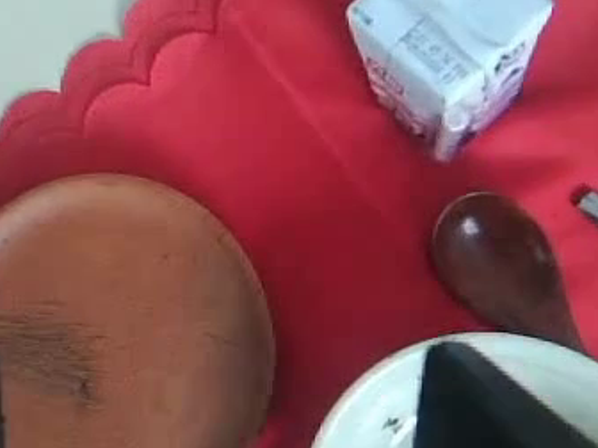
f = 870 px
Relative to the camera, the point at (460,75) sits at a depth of 0.264 m.
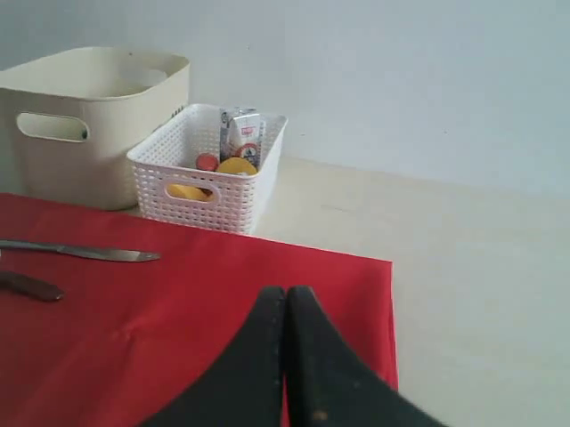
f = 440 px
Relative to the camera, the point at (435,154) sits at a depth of 0.658 m.
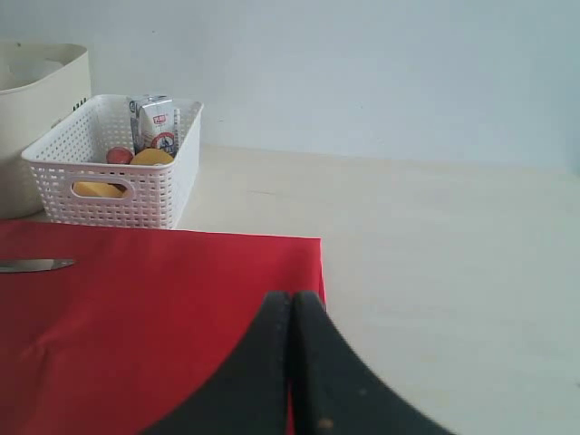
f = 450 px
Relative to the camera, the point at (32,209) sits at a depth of 0.497 m.
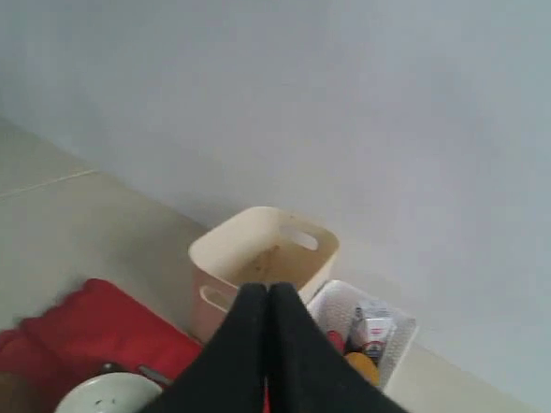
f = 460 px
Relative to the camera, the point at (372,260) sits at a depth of 0.798 m.
